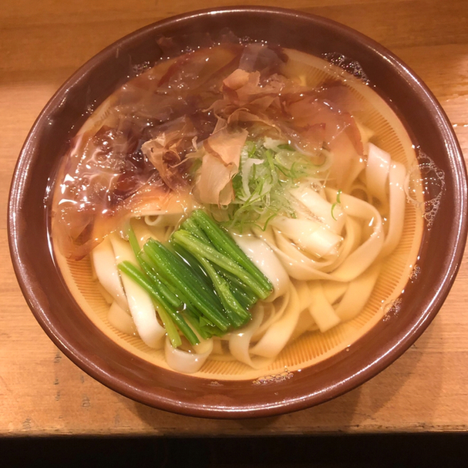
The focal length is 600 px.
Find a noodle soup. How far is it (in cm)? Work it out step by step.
Pixel: (258, 191)
Opposite edges: (55, 197), (419, 210)
Size in the image = sqrt((419 - 55)^2 + (210 - 197)^2) = 364 px
Physical size: about 16.4 cm
Depth = focal length * physical size / size in the image = 600 * 16.4 / 364 = 27.0 cm
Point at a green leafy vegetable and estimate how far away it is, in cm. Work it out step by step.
Pixel: (197, 279)
Opposite edges: (129, 242), (250, 307)
Size in the image = sqrt((250 - 129)^2 + (307 - 242)^2) = 137 px
Physical size: about 5.9 cm
Depth = focal length * physical size / size in the image = 600 * 5.9 / 137 = 25.8 cm
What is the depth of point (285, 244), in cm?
27.2
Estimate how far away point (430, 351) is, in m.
0.259
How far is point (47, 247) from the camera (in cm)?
26.0
